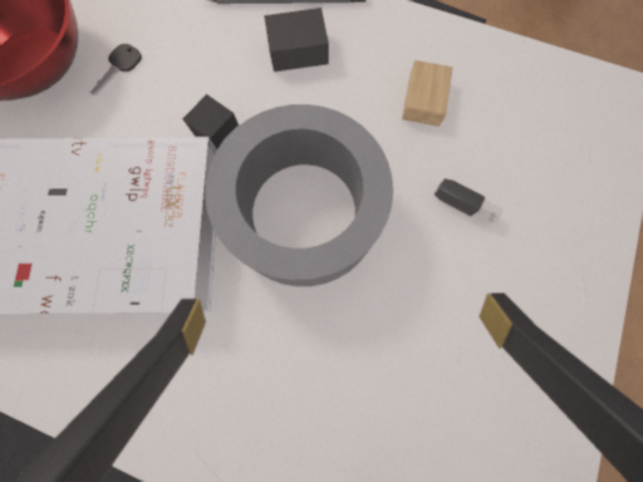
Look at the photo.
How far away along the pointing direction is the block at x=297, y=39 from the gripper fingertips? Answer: 205 mm.
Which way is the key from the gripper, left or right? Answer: Left.
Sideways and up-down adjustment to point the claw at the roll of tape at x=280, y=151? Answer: Left: 33 mm / up: 21 mm.
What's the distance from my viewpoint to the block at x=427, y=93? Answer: 235 mm.
